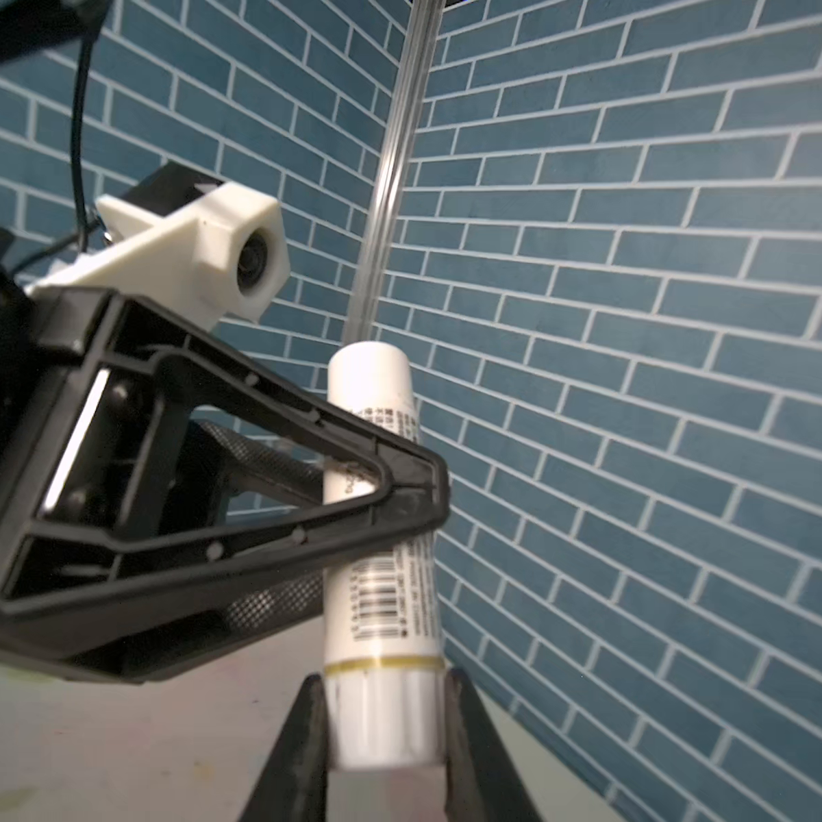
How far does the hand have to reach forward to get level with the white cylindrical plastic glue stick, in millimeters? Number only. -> 7
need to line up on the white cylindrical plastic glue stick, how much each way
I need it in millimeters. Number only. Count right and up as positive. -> +1, +19
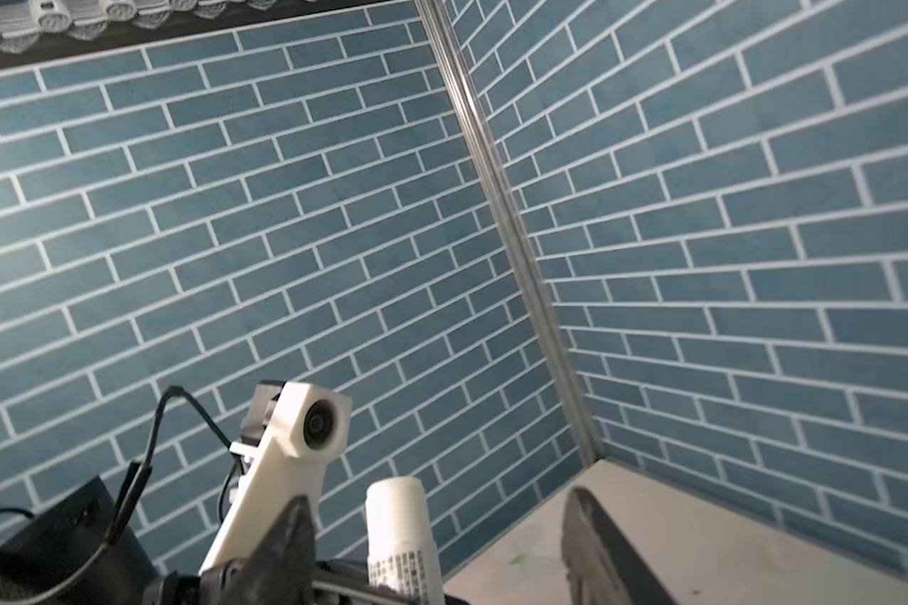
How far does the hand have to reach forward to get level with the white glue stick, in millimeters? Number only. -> 42
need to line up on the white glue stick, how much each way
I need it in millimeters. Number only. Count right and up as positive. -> -9, -81
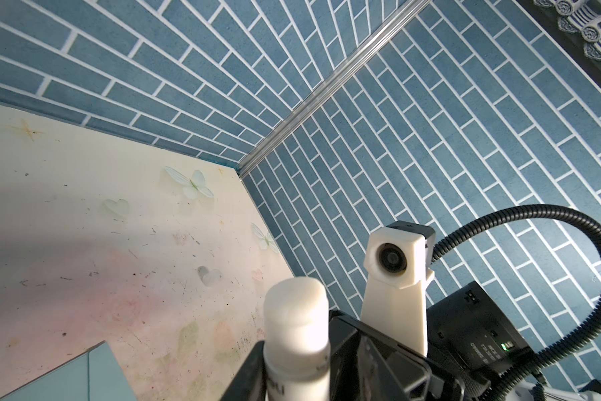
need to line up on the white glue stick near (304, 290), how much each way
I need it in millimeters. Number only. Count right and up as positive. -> -2, +34
